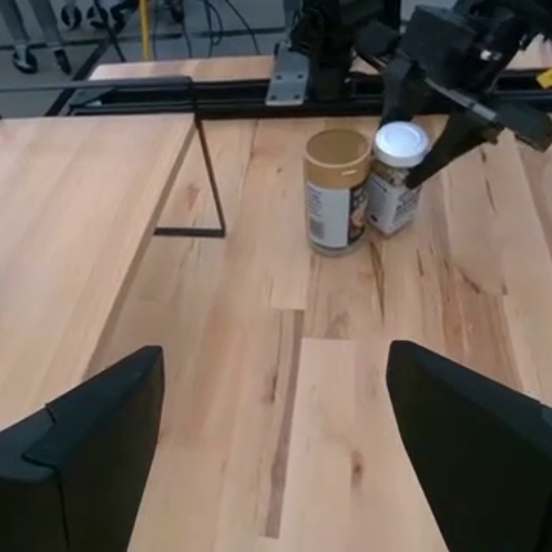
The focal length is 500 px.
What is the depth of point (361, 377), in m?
0.406
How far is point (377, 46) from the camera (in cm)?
43.6
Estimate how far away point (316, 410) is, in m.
0.393
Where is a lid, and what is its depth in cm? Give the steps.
Pixel: (402, 144)
Edge pixels: (374, 144), (428, 144)
Size in the image = 428 - 374 = 54 px
True size ~ 4.5 cm
Distance = focal length * true size / size in the image = 500 * 4.5 / 54 = 41.7 cm
